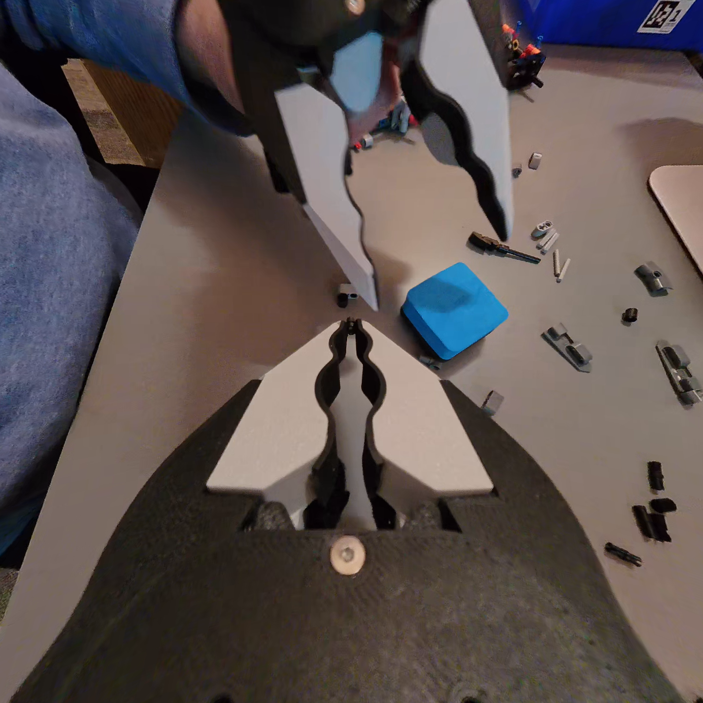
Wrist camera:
estimated depth of pixel (108, 151) ... 129.1 cm
pixel (490, 76)–pixel (108, 151) distance ... 178.8 cm
pixel (490, 76) vs pixel (424, 353) nearer ... pixel (490, 76)
pixel (265, 380) camera depth ... 9.4 cm
